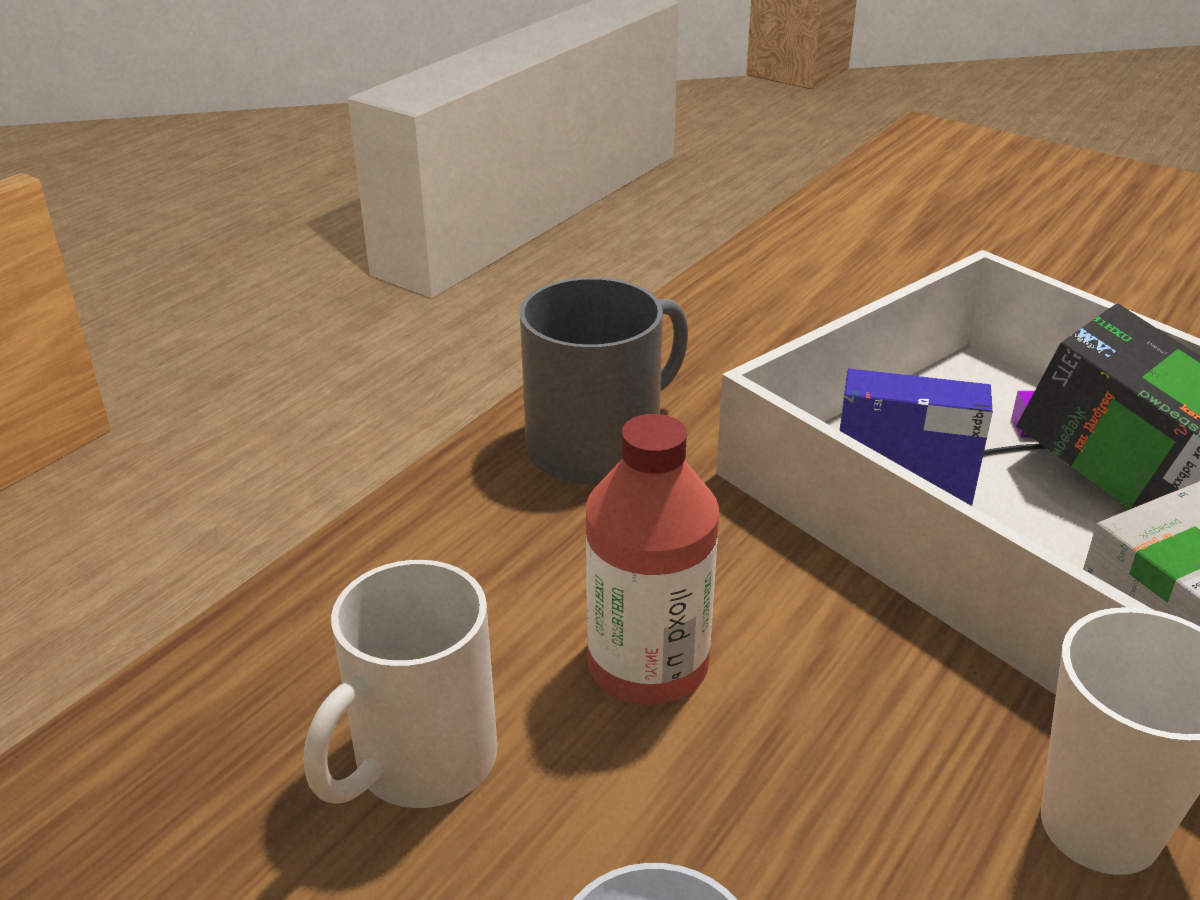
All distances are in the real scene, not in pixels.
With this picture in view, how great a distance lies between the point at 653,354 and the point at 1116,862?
0.37 m

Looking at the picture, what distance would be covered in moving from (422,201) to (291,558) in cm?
166.9

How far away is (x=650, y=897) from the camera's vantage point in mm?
521

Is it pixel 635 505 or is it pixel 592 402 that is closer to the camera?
pixel 635 505

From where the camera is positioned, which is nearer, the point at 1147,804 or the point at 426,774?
the point at 1147,804

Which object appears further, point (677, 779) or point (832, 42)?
point (832, 42)

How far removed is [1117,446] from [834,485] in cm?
17.4

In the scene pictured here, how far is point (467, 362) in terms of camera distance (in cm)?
222.4

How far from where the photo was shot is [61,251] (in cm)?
259.7

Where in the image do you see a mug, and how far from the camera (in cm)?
(409,704), 53.3 cm

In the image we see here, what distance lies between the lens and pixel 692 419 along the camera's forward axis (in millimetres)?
837

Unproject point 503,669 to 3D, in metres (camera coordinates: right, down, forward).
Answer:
(-0.051, 0.116, 0.646)

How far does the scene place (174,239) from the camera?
2642 mm

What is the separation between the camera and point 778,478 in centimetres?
73.9

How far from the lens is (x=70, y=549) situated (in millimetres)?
1801

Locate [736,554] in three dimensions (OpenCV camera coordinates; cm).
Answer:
(8.0, 6.1, 72.1)

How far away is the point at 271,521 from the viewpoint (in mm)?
1852

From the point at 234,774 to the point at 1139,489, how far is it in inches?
20.87

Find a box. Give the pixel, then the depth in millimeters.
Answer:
[921,425], 709 millimeters
